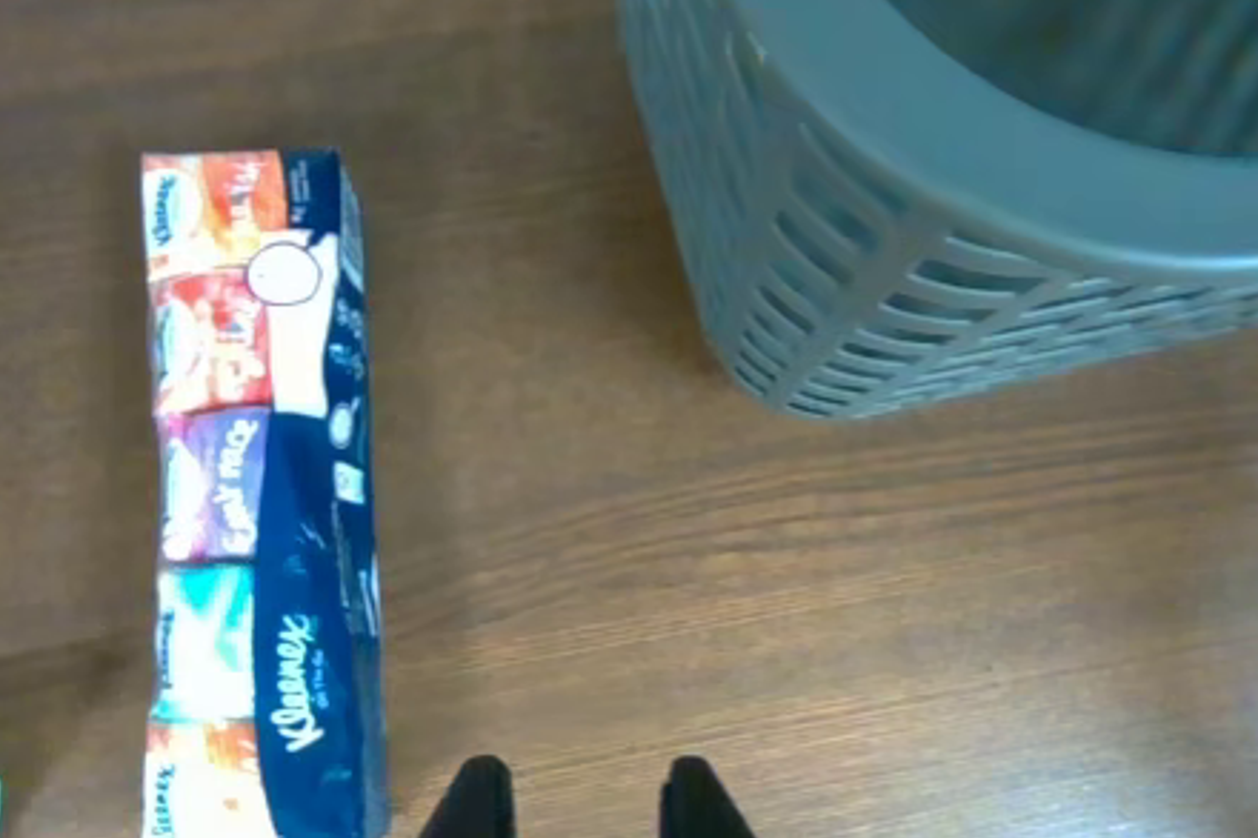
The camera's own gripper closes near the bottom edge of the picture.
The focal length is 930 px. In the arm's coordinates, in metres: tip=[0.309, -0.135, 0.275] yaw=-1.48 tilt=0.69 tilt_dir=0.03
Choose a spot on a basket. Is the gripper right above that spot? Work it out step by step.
Basket: pixel (1030, 167)
Going straight down, the gripper lands at: (589, 726)
Error right in the picture ≈ 0.050 m
Error up in the picture ≈ 0.077 m
Picture right, in the arm's axes = (cos(yaw), sin(yaw)) = (cos(-1.48), sin(-1.48)) = (0.091, -0.996)
Picture up, in the arm's axes = (-sin(yaw), cos(yaw)) = (0.996, 0.091)
Move = error right × picture right + error up × picture up = 0.050 × (0.091, -0.996) + 0.077 × (0.996, 0.091) = (0.081, -0.043) m
New position = tip + move = (0.309, -0.135) + (0.081, -0.043) = (0.390, -0.178) m
Distance to move = √(0.081² + (-0.043)²) = 0.092 m
Lined up (within 0.02 m)? 0.092 ≥ 0.02, so no
